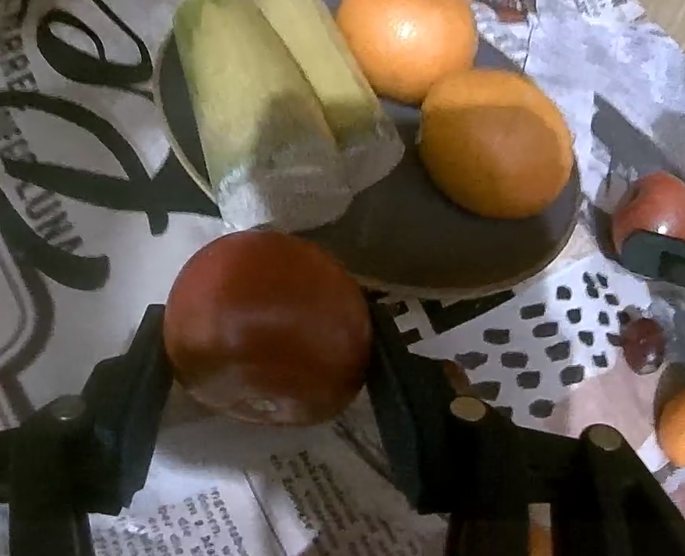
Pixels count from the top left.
camera to the dark red apple at (268, 324) distance pls
Report lengths in m. Leave out the unit.
=> 0.09
What distance separates the point at (175, 436) from the camera? Report lengths in m. Leave out the unit.
=> 0.13
How far back from the lens is the point at (154, 481)? Report lengths in m. Leave out the unit.
=> 0.12
How far does the camera sit from the point at (468, 168)? Report lengths in m. Leave out the unit.
=> 0.16
What is the direct line distance between the point at (468, 168) and the dark red apple at (268, 324)? Report lengths in m. Leave out the unit.
=> 0.10
